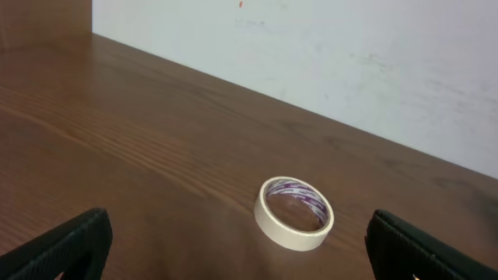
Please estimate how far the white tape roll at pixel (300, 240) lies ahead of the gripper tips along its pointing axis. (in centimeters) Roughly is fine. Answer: 14 cm
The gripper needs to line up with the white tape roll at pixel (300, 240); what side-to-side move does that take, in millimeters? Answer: Right 68 mm
